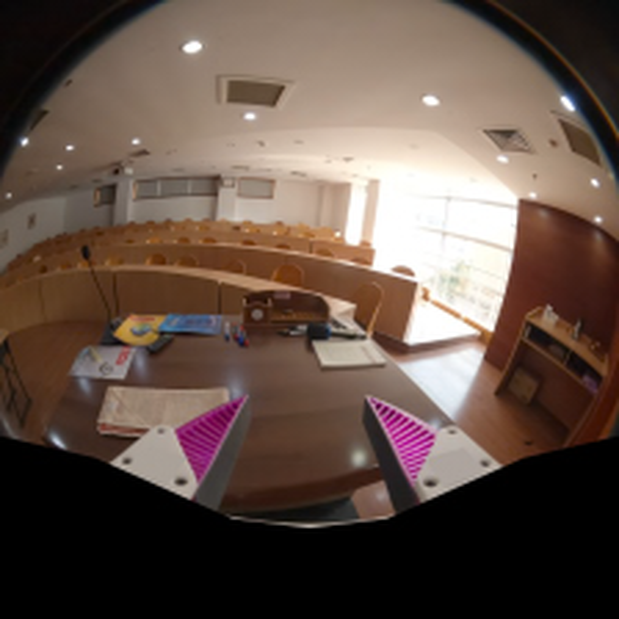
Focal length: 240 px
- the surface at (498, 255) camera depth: 3327 millimetres.
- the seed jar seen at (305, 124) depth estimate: Not found.
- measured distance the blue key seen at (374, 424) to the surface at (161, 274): Not in the image.
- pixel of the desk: (291, 415)
